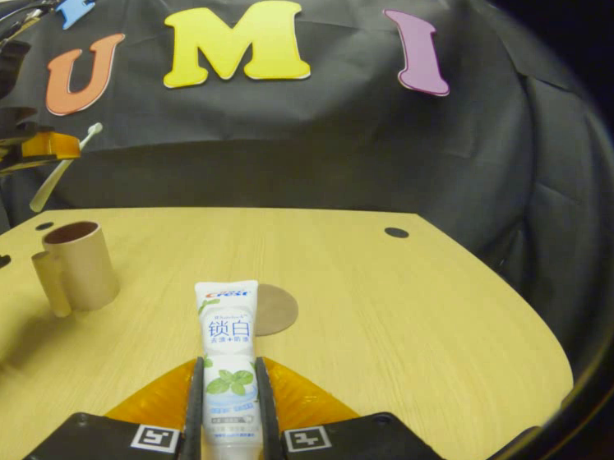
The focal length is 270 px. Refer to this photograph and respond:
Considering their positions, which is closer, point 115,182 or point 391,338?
point 391,338

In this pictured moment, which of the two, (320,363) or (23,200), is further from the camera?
(23,200)

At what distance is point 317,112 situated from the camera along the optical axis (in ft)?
1.693

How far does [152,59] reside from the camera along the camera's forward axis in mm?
443

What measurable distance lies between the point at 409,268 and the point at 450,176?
0.366 metres

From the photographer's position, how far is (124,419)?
0.054 meters

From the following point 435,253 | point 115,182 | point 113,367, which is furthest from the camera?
point 115,182

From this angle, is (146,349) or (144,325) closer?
(146,349)

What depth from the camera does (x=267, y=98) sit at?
19.84 inches

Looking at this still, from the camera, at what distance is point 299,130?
1.753 feet

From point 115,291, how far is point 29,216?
761mm

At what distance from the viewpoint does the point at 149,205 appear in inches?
22.88

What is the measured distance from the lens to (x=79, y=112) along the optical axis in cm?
44.8

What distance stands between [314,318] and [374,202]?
434 mm

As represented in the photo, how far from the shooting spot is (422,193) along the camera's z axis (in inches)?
24.30

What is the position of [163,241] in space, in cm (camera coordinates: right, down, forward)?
(-24.7, 2.2, 40.6)

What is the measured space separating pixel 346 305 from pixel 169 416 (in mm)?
245

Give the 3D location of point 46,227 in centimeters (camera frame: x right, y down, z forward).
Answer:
(-62.2, -2.2, 40.3)

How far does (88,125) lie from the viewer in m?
0.467

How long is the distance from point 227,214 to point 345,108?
0.377 metres

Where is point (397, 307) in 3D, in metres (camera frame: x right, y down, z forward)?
(0.115, 0.102, 0.295)

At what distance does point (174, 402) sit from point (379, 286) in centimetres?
29.9

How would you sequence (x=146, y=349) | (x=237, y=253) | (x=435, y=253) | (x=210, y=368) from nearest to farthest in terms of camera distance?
(x=210, y=368) < (x=146, y=349) < (x=237, y=253) < (x=435, y=253)
